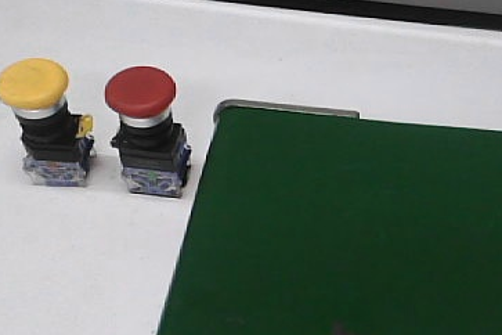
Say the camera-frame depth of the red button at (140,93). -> Seen from the camera, the red button at (140,93) lies at a depth of 37.0 centimetres.
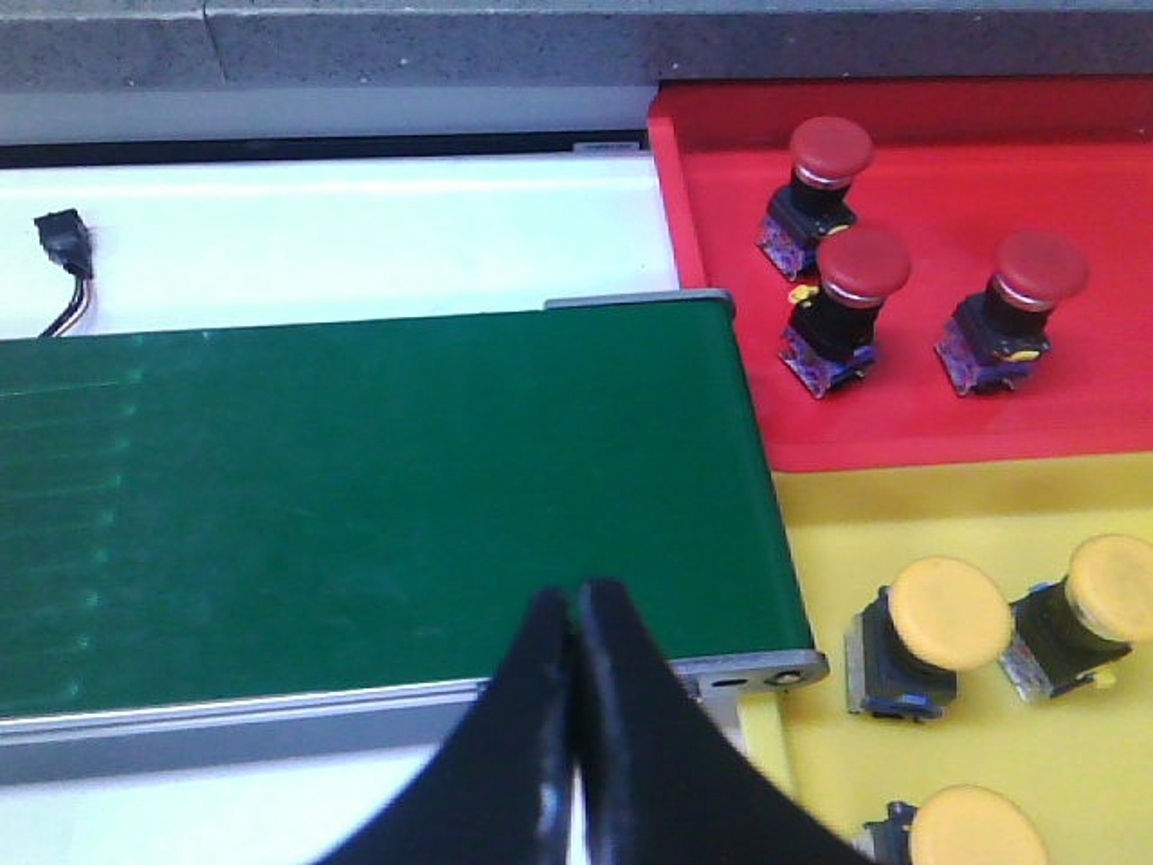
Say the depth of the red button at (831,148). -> Seen from the camera, the red button at (831,148) lies at a depth of 40.8 centimetres.
